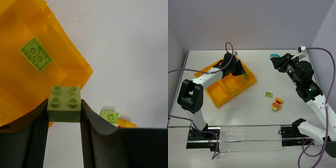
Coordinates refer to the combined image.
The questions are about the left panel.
1. Does the end effector have to travel left to line up with the loose green brick @ (x=110, y=116)?
Nope
2. fingertips to the loose green brick @ (x=110, y=116), forward component along the approach axis only? In millimeters, please.
80
3. How far does the camera sit from the light green brick @ (x=64, y=104)? In millimeters, please.
130
